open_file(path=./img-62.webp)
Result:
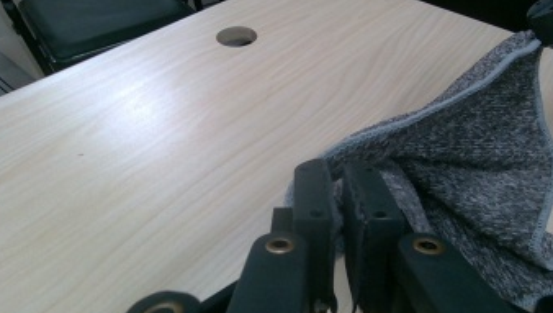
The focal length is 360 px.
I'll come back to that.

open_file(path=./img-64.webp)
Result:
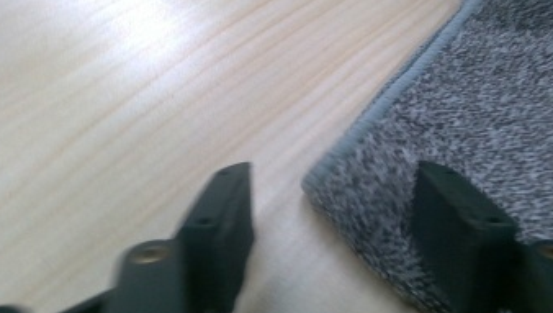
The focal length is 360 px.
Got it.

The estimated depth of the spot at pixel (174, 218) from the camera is 0.12 metres.
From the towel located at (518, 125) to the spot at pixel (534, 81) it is 0.02 metres.
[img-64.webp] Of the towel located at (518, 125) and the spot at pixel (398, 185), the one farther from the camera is the towel located at (518, 125).
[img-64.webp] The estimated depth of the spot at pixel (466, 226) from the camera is 0.07 metres.
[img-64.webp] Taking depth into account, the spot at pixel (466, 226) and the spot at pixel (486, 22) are 0.12 metres apart.
